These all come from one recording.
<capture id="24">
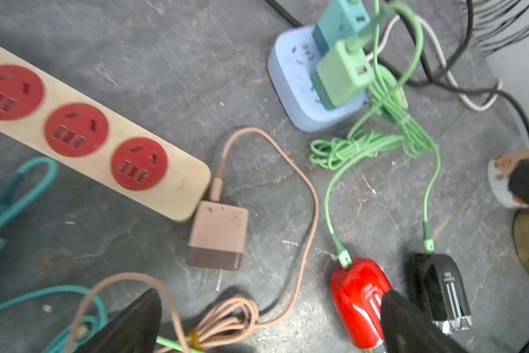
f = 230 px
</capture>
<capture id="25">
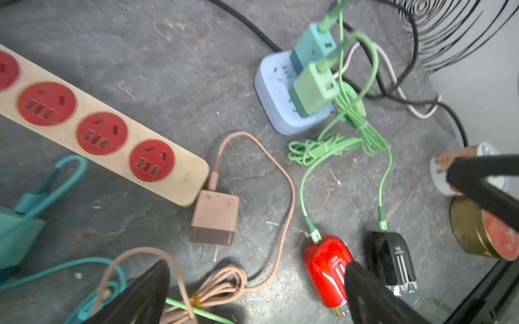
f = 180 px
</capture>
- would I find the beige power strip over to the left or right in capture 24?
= left
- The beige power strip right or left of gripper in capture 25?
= left
